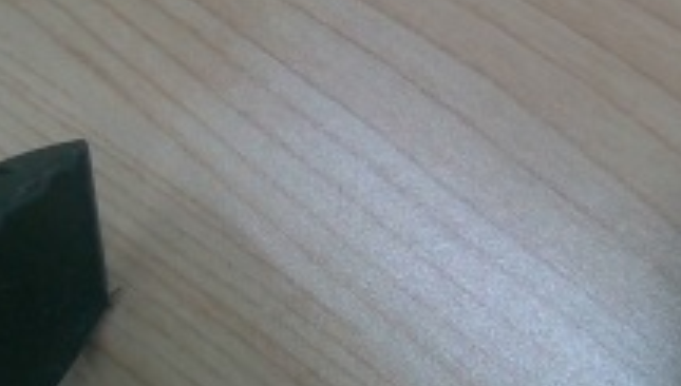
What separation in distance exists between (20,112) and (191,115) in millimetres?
27

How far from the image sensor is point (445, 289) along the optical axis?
97 millimetres

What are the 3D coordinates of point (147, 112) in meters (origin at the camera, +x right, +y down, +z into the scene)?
(-0.030, -0.013, 0.110)

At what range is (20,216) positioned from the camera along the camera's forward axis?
70 millimetres

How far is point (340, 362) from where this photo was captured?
0.095 m

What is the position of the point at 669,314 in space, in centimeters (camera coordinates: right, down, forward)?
(4.6, 1.7, 9.4)

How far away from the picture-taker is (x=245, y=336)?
0.317ft

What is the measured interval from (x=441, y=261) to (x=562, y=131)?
0.093 feet

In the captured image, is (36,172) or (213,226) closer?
(36,172)

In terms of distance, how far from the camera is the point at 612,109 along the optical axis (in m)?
0.106

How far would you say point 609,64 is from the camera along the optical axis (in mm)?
109

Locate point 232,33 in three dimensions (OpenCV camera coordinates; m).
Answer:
(-0.018, -0.027, 0.114)

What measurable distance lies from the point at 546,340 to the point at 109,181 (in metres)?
0.067

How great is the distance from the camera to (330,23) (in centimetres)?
11.4

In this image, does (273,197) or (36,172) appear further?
(273,197)

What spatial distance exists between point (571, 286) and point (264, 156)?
4.9 cm

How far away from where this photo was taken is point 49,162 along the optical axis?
0.247ft

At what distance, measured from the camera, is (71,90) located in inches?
4.41

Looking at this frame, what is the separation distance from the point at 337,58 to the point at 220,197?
0.030 m

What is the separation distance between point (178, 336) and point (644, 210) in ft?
0.226

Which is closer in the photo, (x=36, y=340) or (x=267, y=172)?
(x=36, y=340)
